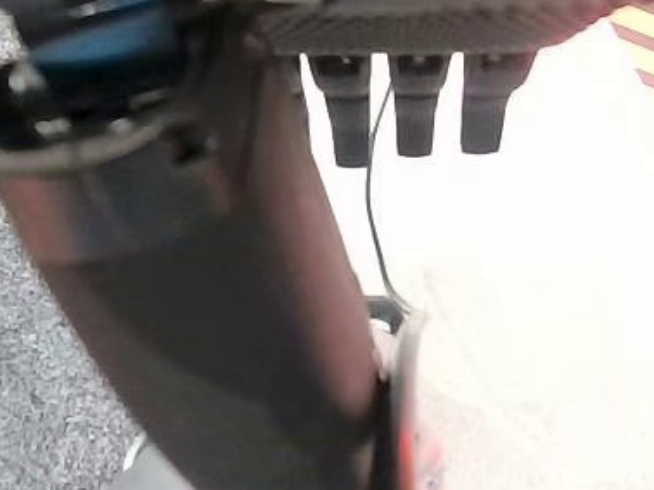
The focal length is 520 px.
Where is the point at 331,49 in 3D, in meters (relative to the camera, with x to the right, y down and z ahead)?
(0.000, -0.026, 0.067)

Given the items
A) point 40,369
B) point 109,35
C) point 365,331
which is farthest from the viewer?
point 40,369

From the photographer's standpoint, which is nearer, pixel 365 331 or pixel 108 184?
pixel 108 184

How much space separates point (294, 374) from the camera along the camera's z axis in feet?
0.266

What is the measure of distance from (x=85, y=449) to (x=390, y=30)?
57.3 centimetres

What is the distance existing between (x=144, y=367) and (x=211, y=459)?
0.024 meters

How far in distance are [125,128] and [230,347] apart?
3.3cm

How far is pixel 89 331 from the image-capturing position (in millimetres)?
72

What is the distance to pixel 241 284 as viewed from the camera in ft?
0.226

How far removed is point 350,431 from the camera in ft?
0.311

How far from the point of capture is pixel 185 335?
0.071 meters

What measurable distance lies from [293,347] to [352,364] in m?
0.015

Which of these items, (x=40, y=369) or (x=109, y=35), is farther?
(x=40, y=369)

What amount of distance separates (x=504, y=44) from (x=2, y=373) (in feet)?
1.978

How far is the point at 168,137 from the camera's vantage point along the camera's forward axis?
5.6cm

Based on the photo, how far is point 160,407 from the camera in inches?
3.22

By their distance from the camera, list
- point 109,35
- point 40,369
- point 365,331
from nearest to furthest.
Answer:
point 109,35 → point 365,331 → point 40,369

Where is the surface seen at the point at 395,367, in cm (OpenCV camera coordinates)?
(1.4, 2.5, 10.7)

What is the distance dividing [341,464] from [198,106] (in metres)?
0.070

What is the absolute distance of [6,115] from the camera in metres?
0.059

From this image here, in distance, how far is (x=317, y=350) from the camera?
0.268 ft

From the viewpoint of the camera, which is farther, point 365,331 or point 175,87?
point 365,331

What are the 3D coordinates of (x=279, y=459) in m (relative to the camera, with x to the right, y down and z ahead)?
(-0.008, 0.036, 0.091)
